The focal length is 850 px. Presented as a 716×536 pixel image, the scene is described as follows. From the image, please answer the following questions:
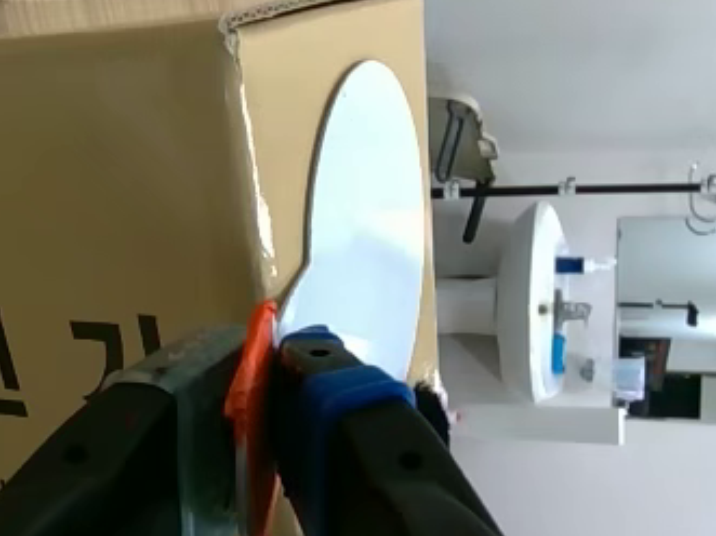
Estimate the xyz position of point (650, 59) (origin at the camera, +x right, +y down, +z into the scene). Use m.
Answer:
(0.657, -0.468, 1.949)

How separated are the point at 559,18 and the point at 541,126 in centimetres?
54.9

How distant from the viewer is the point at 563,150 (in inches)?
97.86

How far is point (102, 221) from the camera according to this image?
0.123m

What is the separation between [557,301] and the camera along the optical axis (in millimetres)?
2422

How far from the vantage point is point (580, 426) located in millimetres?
2213

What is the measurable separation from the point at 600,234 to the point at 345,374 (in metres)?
2.458

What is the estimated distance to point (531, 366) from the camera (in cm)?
220.4

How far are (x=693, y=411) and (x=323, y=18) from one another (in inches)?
105.94

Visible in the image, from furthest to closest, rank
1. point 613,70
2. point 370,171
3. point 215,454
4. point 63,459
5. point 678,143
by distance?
point 678,143
point 613,70
point 370,171
point 215,454
point 63,459

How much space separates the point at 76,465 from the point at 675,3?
1.861 metres

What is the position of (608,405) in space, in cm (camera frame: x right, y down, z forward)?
(68.1, 37.5, 228.5)

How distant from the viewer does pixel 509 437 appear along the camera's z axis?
7.520 ft

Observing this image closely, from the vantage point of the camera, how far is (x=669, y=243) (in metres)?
2.513

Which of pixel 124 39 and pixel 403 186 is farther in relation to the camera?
pixel 403 186

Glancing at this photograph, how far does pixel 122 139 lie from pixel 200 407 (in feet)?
0.133

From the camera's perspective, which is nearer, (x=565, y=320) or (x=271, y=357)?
(x=271, y=357)

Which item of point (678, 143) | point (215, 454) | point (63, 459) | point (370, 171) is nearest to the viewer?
point (63, 459)

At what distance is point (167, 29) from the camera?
111 mm

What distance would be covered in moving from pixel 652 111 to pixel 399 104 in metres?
2.194

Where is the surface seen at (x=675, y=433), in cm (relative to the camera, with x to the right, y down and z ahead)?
(86.5, 45.1, 227.9)

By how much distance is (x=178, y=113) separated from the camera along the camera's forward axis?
115mm
